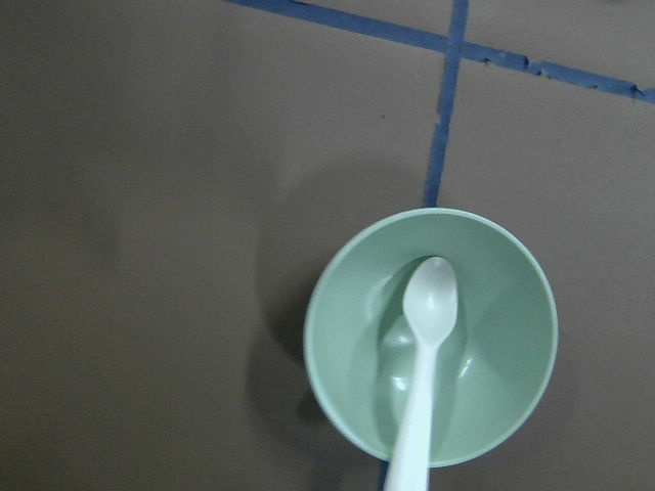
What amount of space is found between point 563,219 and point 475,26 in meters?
0.14

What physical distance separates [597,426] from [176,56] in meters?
0.36

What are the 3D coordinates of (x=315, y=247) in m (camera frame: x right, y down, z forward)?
(-0.007, -0.001, 0.286)

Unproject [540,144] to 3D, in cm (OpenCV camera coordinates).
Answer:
(13.6, -6.6, 30.5)

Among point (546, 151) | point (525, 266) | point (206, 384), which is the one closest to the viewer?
point (525, 266)

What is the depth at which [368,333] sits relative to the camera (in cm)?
28.5

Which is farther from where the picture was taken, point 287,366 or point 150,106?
point 287,366

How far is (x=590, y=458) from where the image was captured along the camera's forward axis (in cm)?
33.1

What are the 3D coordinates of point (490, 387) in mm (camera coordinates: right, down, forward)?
(95, 81, 277)

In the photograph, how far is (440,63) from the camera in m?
0.29

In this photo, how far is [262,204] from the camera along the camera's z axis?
27.9 cm

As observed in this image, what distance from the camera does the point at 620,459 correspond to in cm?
33.5

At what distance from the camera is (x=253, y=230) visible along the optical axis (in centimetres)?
28.0

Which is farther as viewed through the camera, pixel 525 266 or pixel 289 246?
pixel 289 246

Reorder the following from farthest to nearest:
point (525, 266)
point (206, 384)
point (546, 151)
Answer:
1. point (546, 151)
2. point (206, 384)
3. point (525, 266)

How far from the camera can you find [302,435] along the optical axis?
0.29 meters

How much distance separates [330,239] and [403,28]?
5.24 inches

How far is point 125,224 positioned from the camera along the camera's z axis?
0.27 metres

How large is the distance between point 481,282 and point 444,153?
0.08 metres

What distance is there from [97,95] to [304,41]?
11.8 cm

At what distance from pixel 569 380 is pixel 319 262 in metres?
0.19

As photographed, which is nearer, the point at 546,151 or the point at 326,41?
the point at 326,41

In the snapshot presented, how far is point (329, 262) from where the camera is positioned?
0.29 metres
